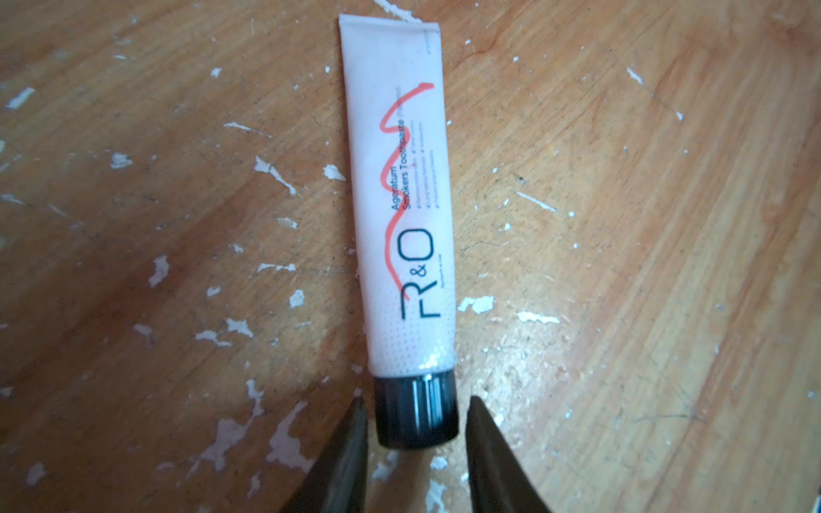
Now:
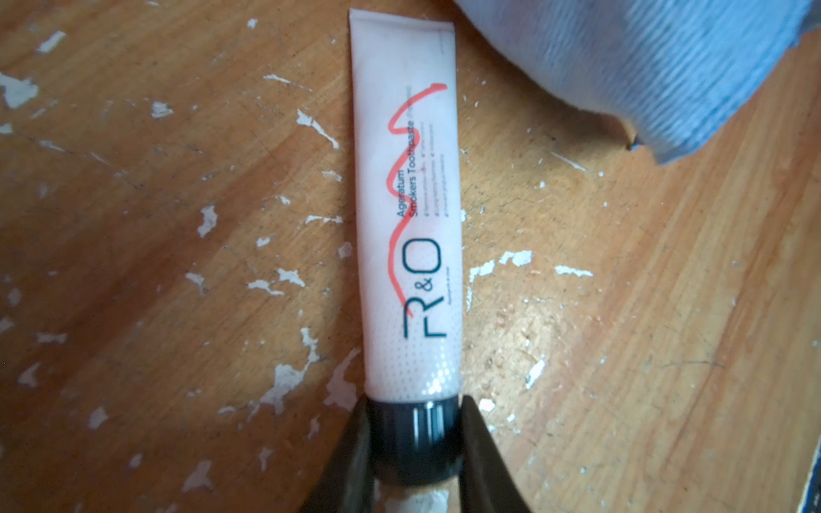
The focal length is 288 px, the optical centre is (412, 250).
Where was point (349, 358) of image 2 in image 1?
[294, 412]
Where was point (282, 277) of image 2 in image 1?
[231, 327]
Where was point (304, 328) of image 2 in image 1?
[250, 381]
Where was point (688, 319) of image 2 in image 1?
[665, 369]
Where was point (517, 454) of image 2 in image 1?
out of view
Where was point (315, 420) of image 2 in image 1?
[256, 477]
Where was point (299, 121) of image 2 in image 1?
[257, 168]
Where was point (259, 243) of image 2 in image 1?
[209, 292]
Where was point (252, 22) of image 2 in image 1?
[215, 71]
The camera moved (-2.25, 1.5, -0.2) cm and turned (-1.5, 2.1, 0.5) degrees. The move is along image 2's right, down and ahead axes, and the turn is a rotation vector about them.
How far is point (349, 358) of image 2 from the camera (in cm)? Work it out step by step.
In image 1: (294, 412)
Lens distortion: small, but non-square pixels can throw off triangulation
Estimated depth ≈ 10.4 cm
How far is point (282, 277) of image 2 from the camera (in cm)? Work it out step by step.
In image 1: (231, 327)
Lens distortion: small
Corrected for the turn = (231, 327) rotated by (1.5, -2.1, -0.5) degrees = (218, 322)
Parallax in x = 218 − 282 = -64 px
Pixels from centre = 218 − 412 = -194 px
Depth = (focal length × move right − pixels from centre × move ahead) / parallax = (288 × (-2.25) − (-194) × (-0.2)) / (-64) = (-648 − 38.8) / (-64) = -686.8 / (-64) = 10.7 cm
